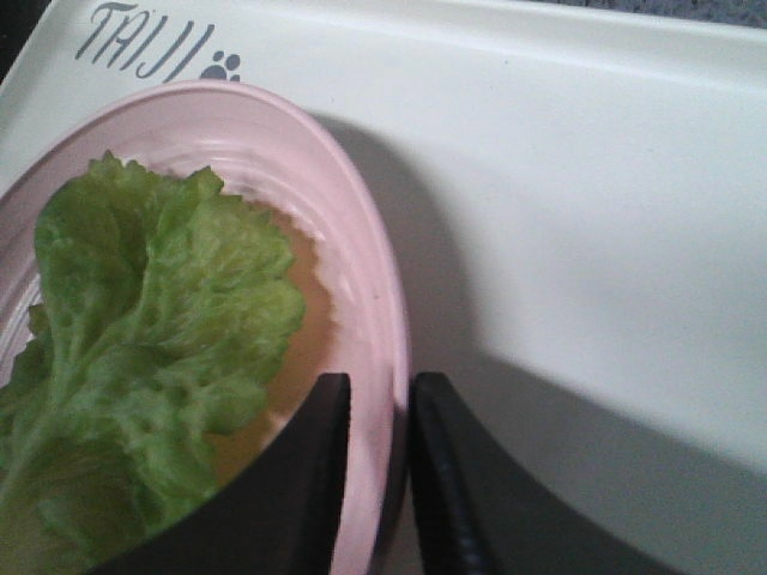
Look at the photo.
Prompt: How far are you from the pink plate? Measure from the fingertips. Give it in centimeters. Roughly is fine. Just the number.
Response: 10

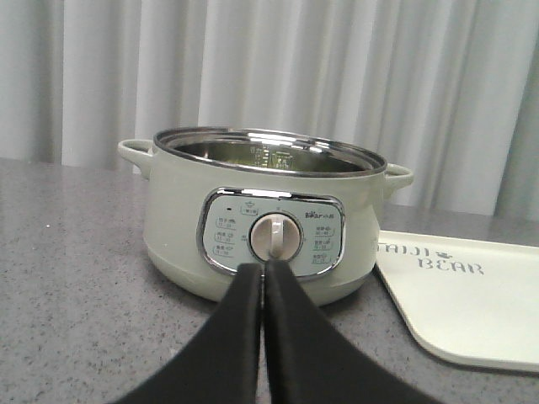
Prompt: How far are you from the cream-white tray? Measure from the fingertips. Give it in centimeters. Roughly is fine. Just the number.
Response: 40

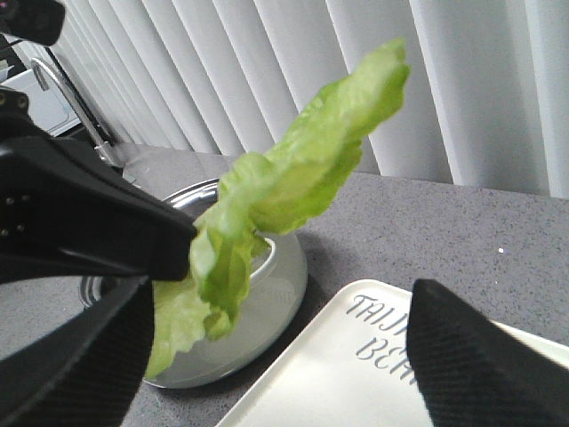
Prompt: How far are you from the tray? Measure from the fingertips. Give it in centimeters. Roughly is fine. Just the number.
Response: 33

